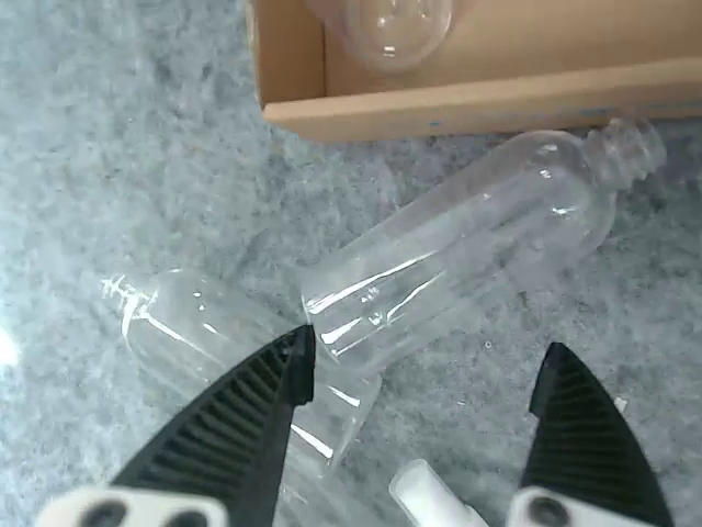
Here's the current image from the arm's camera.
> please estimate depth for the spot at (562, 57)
17.7 cm
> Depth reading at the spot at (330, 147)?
20.2 cm
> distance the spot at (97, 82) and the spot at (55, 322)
11.6 cm
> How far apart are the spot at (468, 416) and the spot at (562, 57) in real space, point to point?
13.7 cm
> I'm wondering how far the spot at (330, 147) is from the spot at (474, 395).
11.4 cm
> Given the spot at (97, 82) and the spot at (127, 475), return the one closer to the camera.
the spot at (127, 475)
